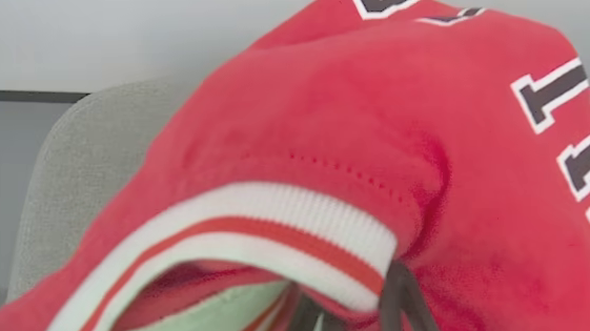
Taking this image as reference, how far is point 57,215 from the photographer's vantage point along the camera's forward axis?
0.409 meters

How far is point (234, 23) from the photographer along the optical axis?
0.618 metres

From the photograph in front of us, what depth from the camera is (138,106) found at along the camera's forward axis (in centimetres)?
44.4

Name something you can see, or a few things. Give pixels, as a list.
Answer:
- garment (425, 197)

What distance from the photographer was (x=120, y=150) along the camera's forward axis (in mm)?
426
